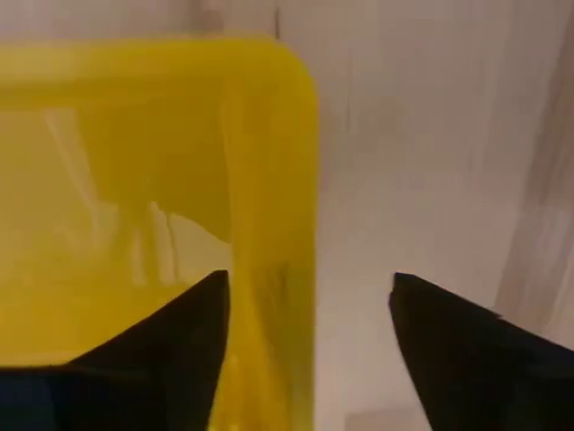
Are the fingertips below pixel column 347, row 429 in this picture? No.
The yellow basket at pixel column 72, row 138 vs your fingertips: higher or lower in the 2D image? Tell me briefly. In the 2D image, the yellow basket at pixel column 72, row 138 appears higher than the fingertips.
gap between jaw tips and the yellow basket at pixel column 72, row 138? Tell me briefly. I estimate 8.9 cm.
